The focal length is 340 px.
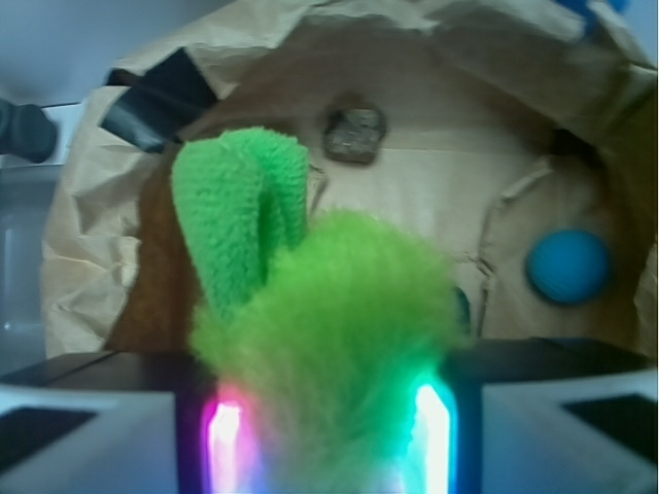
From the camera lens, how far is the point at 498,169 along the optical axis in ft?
0.667

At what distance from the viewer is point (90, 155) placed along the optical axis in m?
0.108

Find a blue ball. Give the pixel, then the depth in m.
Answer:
(567,267), 0.172 m

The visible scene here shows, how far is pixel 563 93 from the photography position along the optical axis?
0.138 metres

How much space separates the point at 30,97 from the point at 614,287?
1.357 ft

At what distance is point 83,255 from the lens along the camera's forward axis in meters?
0.115

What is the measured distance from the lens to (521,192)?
20.0 centimetres

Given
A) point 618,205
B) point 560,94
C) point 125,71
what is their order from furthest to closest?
point 618,205 > point 560,94 > point 125,71

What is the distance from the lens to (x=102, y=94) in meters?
0.104

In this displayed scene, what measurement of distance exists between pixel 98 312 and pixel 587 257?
22.5 centimetres

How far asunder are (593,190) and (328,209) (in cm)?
15.7

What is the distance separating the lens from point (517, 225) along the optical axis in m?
0.199

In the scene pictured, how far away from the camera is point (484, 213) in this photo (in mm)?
203

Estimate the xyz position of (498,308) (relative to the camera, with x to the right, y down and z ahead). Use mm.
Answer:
(109, 33, 196)

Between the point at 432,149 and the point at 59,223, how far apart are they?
19.7cm

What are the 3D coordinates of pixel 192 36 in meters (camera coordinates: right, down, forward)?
(-0.042, -0.075, 0.114)

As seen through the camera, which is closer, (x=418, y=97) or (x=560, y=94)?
(x=560, y=94)

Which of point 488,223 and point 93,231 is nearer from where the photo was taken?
point 93,231
